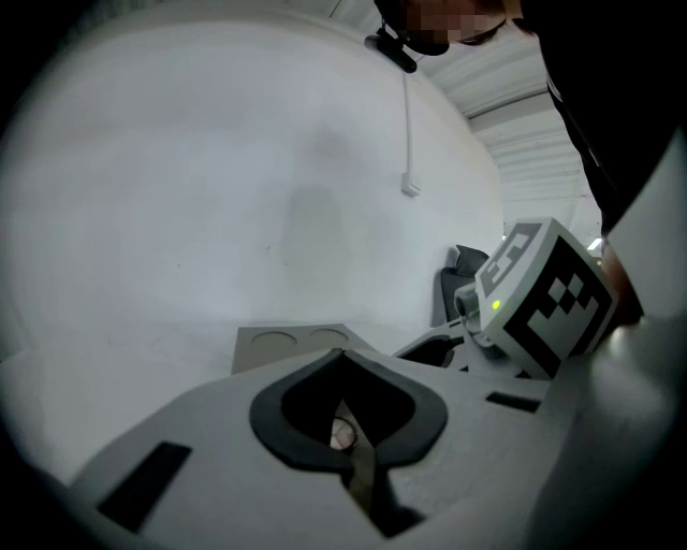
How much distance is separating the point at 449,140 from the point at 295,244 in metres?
1.315

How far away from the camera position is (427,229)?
2.474 feet

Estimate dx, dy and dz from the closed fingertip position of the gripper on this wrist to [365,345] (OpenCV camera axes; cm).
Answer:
(3.5, 9.3, 18.9)

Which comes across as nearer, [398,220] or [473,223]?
[398,220]

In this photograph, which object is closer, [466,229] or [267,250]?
[267,250]

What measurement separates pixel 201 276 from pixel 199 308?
9.0 cm

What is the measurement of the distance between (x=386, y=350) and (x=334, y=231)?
1.274ft

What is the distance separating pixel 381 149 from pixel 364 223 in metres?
0.350

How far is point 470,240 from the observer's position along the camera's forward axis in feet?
3.405

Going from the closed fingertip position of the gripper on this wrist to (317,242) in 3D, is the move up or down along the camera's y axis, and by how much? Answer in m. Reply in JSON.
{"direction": "up", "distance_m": 0.144}

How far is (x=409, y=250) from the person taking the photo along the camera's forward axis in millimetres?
699

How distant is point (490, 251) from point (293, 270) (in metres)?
1.891

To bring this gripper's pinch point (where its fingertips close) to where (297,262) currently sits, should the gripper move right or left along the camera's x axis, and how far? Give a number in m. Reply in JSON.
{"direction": "left", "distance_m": 0.145}

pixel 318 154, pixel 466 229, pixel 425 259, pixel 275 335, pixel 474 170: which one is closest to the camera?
pixel 275 335

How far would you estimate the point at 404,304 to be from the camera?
0.716 metres

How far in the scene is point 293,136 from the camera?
422 millimetres

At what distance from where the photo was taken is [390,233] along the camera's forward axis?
0.635 m

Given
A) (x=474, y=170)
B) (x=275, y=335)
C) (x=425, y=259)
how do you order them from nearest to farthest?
(x=275, y=335) < (x=425, y=259) < (x=474, y=170)

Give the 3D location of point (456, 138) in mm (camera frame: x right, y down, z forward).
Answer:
(909, -1070, 919)

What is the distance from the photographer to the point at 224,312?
0.386 metres

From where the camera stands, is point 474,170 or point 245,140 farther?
point 474,170

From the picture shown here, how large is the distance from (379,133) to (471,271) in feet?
2.950

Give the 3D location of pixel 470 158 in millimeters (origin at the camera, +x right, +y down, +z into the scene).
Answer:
(1131, -1003, 1043)

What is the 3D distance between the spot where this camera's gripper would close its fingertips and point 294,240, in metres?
0.413

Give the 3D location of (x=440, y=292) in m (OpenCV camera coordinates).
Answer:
(0.572, 0.128, 0.867)

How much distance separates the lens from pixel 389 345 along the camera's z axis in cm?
40.9

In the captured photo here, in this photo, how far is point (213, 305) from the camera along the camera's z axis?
0.370 metres
